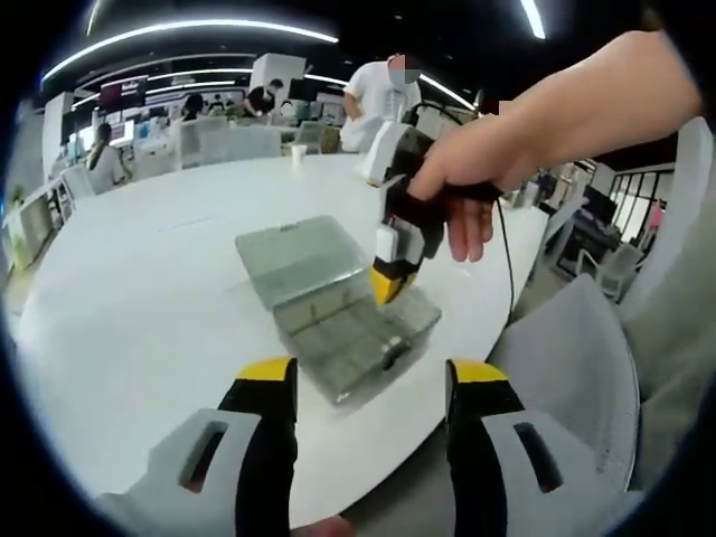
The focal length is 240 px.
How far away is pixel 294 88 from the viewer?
2.94 m

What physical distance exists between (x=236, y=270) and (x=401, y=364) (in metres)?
0.28

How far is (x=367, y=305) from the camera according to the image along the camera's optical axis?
328 mm

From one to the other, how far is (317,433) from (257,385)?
0.14m

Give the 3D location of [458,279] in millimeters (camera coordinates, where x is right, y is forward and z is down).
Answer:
(171, 429, 39)

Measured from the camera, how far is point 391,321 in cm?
31.0

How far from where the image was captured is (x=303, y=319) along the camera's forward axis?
272mm

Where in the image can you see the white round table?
(145, 291)

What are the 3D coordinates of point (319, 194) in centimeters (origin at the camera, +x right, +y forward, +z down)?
(-14.7, 68.7, -19.4)

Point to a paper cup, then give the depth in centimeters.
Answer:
(298, 152), 96.4 centimeters

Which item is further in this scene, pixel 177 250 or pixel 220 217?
pixel 220 217

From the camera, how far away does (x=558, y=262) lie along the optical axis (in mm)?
2247

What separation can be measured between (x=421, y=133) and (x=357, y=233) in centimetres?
33.4

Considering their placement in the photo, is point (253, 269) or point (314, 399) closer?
point (314, 399)

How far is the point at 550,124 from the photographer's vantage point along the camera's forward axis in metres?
0.11

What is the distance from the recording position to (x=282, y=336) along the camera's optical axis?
25.9 centimetres

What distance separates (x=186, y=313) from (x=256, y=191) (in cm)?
48.5

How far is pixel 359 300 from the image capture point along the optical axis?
13.12 inches

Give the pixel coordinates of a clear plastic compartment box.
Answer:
(357, 328)

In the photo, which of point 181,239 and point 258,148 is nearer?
point 181,239
